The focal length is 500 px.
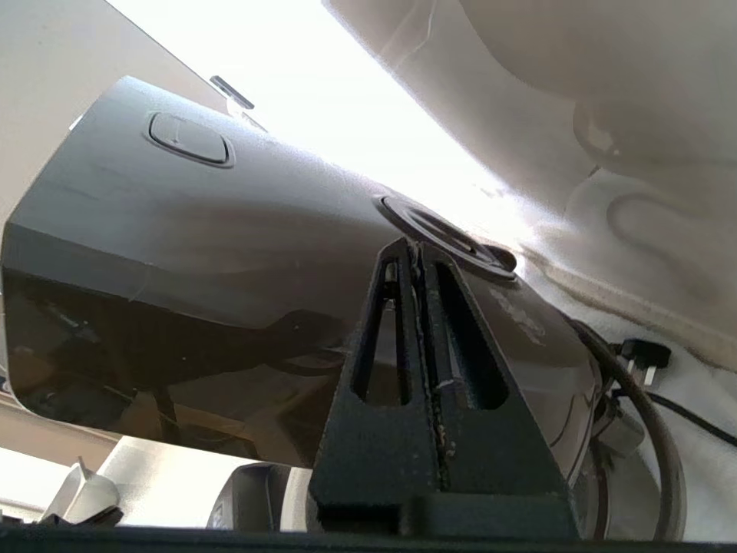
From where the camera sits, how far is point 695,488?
36.6 cm

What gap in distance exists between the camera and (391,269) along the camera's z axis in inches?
4.95

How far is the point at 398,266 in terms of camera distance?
0.124 meters

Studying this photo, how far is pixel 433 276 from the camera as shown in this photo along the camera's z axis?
0.382 ft

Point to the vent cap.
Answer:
[447,234]
